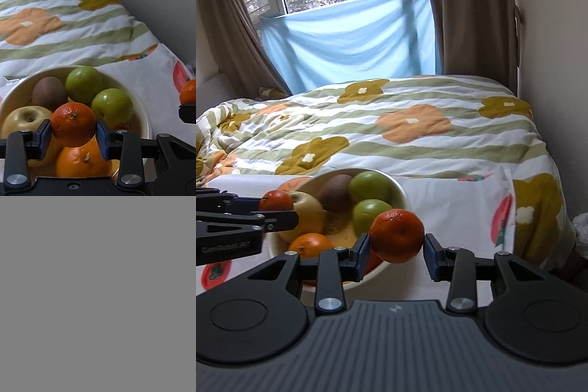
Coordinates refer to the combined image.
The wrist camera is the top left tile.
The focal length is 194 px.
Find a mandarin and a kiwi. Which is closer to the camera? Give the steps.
Mandarin: at (73, 124), depth: about 13.0 cm
Kiwi: at (48, 92), depth: about 25.9 cm
Depths: 13.0 < 25.9
Closer to the camera: mandarin
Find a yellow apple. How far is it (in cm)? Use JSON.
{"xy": [25, 118], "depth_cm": 20.3}
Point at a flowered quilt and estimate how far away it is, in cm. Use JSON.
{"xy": [25, 24], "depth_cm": 78.1}
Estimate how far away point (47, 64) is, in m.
0.63
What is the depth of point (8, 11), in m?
0.86
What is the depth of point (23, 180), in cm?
6.1
